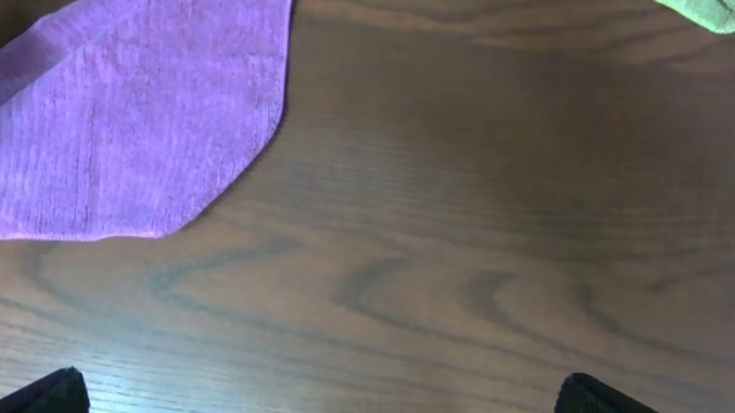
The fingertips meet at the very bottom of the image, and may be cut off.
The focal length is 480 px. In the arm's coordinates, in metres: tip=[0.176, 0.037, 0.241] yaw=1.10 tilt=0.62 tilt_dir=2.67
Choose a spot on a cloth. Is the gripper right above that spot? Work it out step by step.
Cloth: pixel (134, 88)
Spot straight below the gripper: (319, 351)
Gap right in the picture: about -0.143 m
Gap up in the picture: about 0.197 m
Picture right, in the arm's axes = (cos(yaw), sin(yaw)) = (cos(1.10), sin(1.10)) = (0.454, 0.891)
Picture up, in the arm's axes = (-sin(yaw), cos(yaw)) = (-0.891, 0.454)
Move = gap right * picture right + gap up * picture up = -0.143 * (0.454, 0.891) + 0.197 * (-0.891, 0.454) = (-0.240, -0.038) m
New position = tip + move = (0.176, 0.037) + (-0.240, -0.038) = (-0.064, -0.001) m
Length of the move = sqrt((-0.240)^2 + (-0.038)^2) = 0.243 m
Lined up (within 0.02 m)? 0.243 >= 0.02, so no
